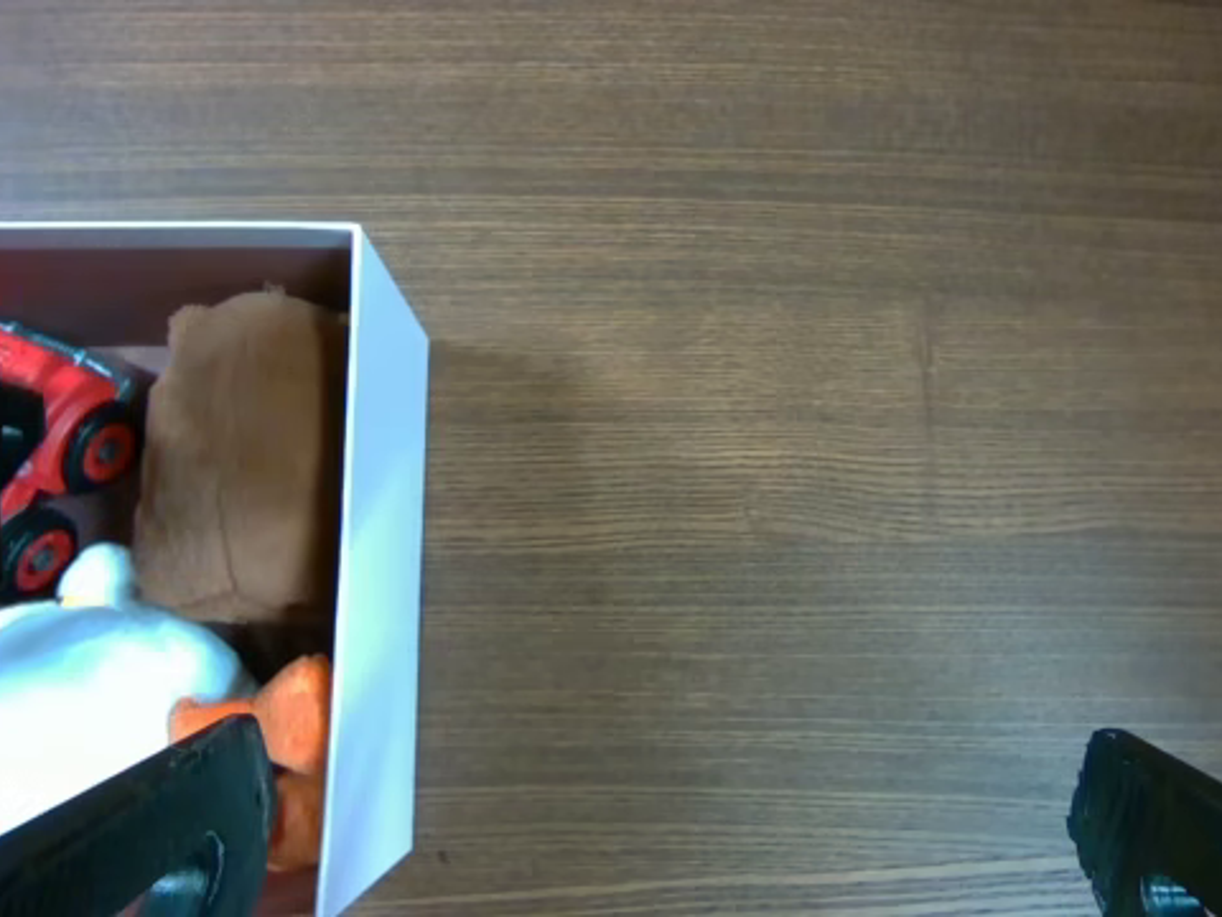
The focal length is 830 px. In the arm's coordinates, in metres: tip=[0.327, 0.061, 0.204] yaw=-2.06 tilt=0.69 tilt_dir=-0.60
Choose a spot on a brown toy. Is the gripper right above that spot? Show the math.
Brown toy: at (245, 403)
Spot straight below the gripper: (632, 700)
Offset right in the picture ≈ -0.116 m
Offset up in the picture ≈ 0.083 m
Picture right, in the arm's axes = (cos(yaw), sin(yaw)) = (cos(-2.06), sin(-2.06)) = (-0.470, -0.883)
Picture up, in the arm's axes = (-sin(yaw), cos(yaw)) = (0.883, -0.470)
Move = offset right × picture right + offset up × picture up = -0.116 × (-0.470, -0.883) + 0.083 × (0.883, -0.470) = (0.128, 0.063) m
Goal = tip + move = (0.327, 0.061) + (0.128, 0.063) = (0.455, 0.124) m
Length of the move = √(0.128² + 0.063²) = 0.143 m
Lined up (within 0.02 m)? 0.143 ≥ 0.02, so no
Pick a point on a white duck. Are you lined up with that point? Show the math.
White duck: at (52, 717)
Spot straight below the gripper: (632, 700)
Offset right in the picture ≈ -0.164 m
Offset up in the picture ≈ -0.005 m
Picture right, in the arm's axes = (cos(yaw), sin(yaw)) = (cos(-2.06), sin(-2.06)) = (-0.470, -0.883)
Picture up, in the arm's axes = (-sin(yaw), cos(yaw)) = (0.883, -0.470)
Move = offset right × picture right + offset up × picture up = -0.164 × (-0.470, -0.883) + (-0.005) × (0.883, -0.470) = (0.073, 0.147) m
Goal = tip + move = (0.327, 0.061) + (0.073, 0.147) = (0.400, 0.208) m
Length of the move = √(0.073² + 0.147²) = 0.164 m
Lined up (within 0.02 m)? 0.164 ≥ 0.02, so no
